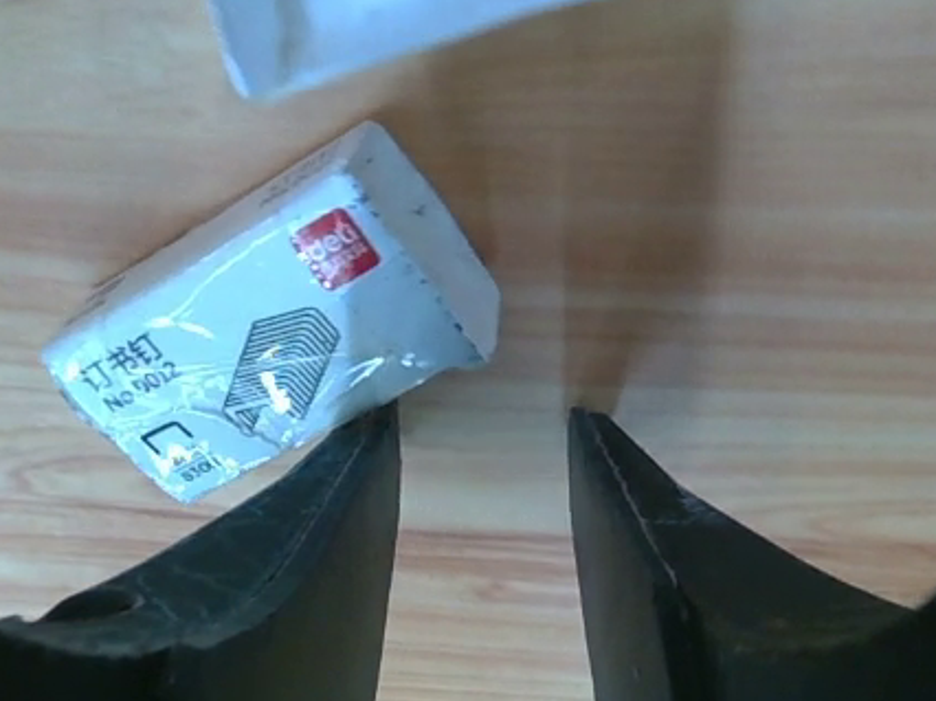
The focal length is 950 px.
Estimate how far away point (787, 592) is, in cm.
7.5
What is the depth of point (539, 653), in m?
0.181
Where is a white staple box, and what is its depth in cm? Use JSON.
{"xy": [299, 313], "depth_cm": 11.9}
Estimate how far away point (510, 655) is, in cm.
18.2
